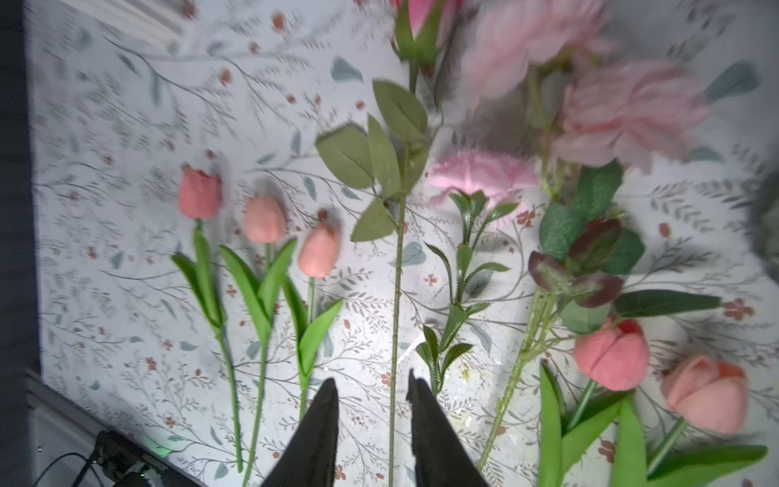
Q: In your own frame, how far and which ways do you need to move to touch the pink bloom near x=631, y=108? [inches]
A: Right: 5.0 inches / up: 3.2 inches / forward: 3.5 inches
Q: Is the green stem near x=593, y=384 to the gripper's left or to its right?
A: Right
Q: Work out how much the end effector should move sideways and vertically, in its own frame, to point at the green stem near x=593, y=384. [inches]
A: Right: 6.2 inches / down: 3.6 inches
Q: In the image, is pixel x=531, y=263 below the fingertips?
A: No
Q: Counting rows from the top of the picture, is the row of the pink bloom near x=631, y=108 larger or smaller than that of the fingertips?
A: Smaller
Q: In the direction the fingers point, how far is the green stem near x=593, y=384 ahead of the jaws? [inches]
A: 2.9 inches
